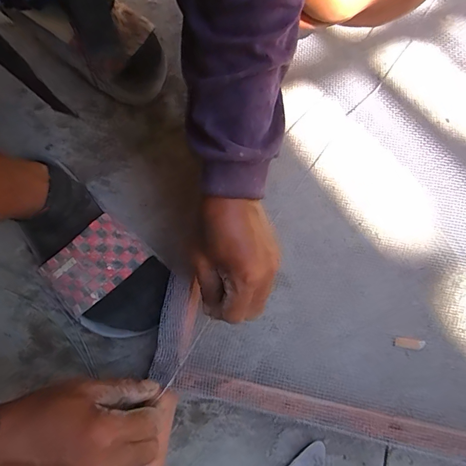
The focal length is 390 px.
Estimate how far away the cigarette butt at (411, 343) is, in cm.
42.9
